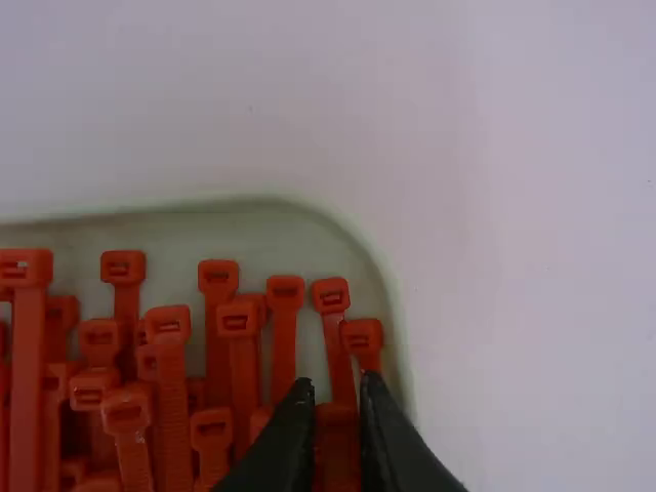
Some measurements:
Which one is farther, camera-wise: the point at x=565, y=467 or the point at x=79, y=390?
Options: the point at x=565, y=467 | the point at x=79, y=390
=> the point at x=565, y=467
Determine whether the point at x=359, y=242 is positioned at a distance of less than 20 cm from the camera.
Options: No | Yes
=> Yes
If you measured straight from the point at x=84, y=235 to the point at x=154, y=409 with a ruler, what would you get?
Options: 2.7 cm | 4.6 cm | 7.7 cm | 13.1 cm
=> 4.6 cm
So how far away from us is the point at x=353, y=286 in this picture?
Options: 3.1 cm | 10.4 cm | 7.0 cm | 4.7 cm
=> 10.4 cm
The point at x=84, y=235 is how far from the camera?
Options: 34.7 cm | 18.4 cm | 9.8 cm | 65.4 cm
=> 9.8 cm
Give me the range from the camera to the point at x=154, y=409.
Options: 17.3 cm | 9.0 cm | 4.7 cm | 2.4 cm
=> 9.0 cm
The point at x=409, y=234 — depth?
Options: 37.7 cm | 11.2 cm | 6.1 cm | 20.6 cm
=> 11.2 cm
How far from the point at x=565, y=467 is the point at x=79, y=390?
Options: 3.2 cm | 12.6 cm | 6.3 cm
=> 12.6 cm
